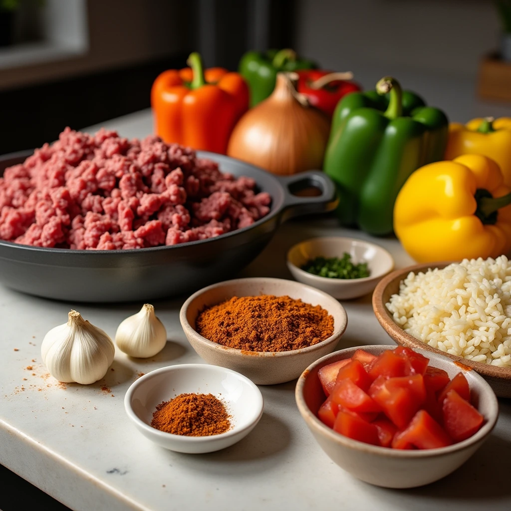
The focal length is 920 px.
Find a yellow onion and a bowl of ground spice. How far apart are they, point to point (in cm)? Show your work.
Yellow onion: pixel (282, 131), depth ≈ 84.6 cm
Bowl of ground spice: pixel (262, 326), depth ≈ 59.8 cm
Gap in the image plane ≈ 16.1 cm
Depth gap = 84.6 − 59.8 = 24.8 cm
Distance = √(gap in the image plane² + depth gap²) = √(16.1² + 24.8²) = 29.6 cm
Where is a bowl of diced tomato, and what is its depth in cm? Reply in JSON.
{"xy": [396, 412], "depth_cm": 49.3}
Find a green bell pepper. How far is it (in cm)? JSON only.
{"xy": [380, 150], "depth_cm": 79.3}
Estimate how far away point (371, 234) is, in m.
0.831
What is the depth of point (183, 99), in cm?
93.4
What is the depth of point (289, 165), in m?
0.850
